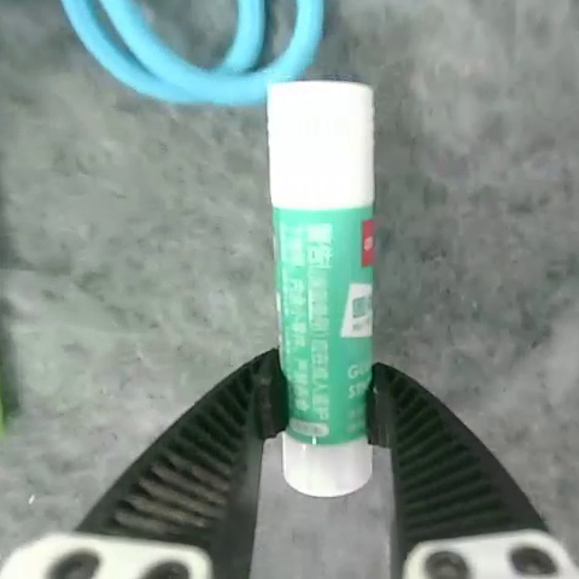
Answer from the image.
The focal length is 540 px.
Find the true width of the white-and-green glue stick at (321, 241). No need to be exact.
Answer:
2 cm
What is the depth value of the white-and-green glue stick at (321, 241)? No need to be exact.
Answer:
10 cm
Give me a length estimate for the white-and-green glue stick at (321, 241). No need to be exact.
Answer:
9 cm
